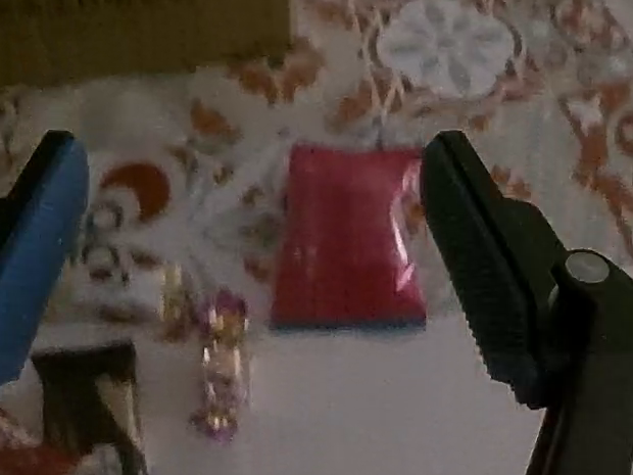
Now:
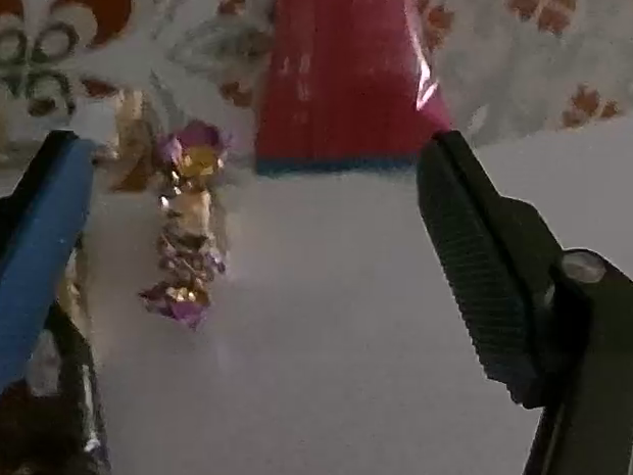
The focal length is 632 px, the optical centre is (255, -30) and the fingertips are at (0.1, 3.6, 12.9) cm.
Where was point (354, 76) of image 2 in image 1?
[350, 262]
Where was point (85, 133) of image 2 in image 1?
[138, 297]
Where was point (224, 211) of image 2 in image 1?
[248, 358]
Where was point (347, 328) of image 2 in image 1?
[342, 445]
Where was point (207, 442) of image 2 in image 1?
out of view
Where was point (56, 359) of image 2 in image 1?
[118, 465]
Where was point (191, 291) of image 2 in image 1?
[224, 419]
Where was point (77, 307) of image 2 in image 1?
[133, 428]
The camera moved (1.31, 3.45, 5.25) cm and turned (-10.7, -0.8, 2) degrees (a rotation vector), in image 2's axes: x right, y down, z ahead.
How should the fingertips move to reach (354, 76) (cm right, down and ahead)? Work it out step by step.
Same point in image 1: (350, 262)
Lens distortion: too large to triangulate
Depth by eye: about 17.1 cm
Right of the camera = (x - centre x) * depth / focal length = (354 - 255) * 17.1 / 632 = 2.7 cm
Down from the camera = (y - centre y) * depth / focal length = (76 - (-30)) * 17.1 / 632 = 2.9 cm
From the fingertips = (right, down, depth) - fingertips = (2.7, 2.9, 17.1) - (0.1, 3.6, 12.9) = (2.6, -0.7, 4.2) cm
Between the fingers? no
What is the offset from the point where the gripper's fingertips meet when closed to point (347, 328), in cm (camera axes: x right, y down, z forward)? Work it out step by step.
Same point in image 1: (342, 445)
Lens distortion: too large to triangulate
Depth by eye: about 14.0 cm
Right of the camera: about 2.3 cm
Down from the camera: about 9.0 cm
From the fingertips = (right, down, depth) - fingertips = (2.3, 9.0, 14.0) - (0.1, 3.6, 12.9) = (2.2, 5.4, 1.1) cm
Between the fingers? no
